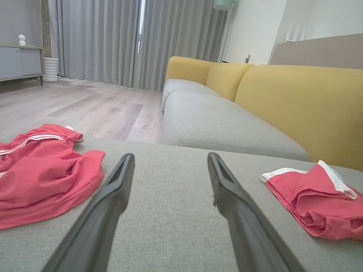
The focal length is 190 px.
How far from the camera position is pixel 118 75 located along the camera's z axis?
3.534 meters

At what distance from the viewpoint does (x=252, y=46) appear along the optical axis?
2216 millimetres

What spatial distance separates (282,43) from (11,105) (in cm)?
254.2

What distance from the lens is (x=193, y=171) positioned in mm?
354

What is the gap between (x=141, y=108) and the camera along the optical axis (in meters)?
2.211

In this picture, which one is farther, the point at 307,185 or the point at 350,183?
the point at 350,183

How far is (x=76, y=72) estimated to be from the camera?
11.245ft

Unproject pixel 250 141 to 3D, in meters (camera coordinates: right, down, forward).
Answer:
(0.261, 0.020, 0.713)

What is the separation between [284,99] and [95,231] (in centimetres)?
115.8

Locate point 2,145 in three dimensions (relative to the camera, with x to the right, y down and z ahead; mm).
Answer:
(-299, 16, 281)

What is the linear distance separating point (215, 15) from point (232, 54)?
104.6 cm

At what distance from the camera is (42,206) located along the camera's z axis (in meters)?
0.203

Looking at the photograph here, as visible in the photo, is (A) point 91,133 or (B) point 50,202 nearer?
(B) point 50,202

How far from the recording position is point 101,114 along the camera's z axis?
176.9cm

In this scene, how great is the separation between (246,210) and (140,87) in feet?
12.488

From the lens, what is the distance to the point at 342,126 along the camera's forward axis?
0.693 metres

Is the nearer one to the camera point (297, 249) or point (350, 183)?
point (297, 249)
